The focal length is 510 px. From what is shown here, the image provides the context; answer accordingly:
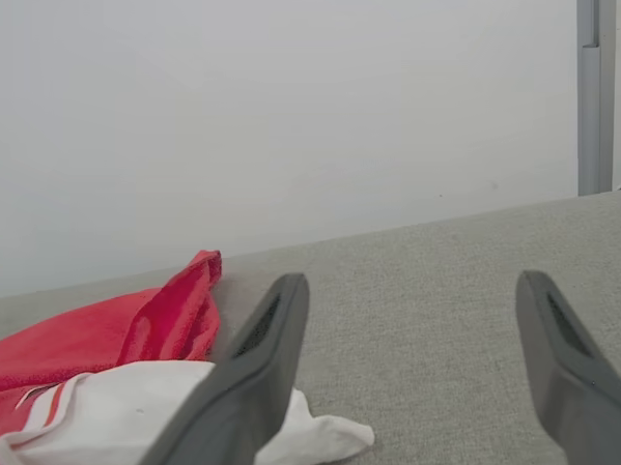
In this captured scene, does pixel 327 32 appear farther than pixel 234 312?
Yes

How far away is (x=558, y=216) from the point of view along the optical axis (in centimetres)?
38.6

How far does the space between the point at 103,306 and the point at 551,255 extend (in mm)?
300

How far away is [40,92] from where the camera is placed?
0.547 metres

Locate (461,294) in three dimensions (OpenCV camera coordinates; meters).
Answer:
(0.096, 0.040, 0.320)

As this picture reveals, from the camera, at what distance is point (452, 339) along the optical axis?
286mm

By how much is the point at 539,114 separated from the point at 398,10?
198 millimetres

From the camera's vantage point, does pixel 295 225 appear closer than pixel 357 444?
No

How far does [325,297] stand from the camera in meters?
0.357

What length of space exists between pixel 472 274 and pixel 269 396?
275 millimetres

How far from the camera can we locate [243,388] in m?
0.083

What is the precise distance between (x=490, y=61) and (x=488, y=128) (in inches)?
2.96

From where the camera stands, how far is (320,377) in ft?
0.942

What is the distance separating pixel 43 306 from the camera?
1.503 feet

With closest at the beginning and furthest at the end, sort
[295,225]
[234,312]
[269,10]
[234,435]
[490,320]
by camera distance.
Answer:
[234,435] < [490,320] < [234,312] < [269,10] < [295,225]

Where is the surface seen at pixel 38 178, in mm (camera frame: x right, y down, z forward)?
(-282, -58, 589)

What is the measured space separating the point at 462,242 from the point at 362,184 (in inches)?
8.75

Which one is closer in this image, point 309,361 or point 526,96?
point 309,361

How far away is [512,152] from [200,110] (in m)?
0.348

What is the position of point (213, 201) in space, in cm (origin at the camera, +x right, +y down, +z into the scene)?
(-10.5, -3.5, 59.8)

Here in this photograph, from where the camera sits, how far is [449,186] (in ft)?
1.920

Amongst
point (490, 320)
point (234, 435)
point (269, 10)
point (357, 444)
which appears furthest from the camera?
point (269, 10)

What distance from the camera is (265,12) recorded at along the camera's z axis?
1.667 feet
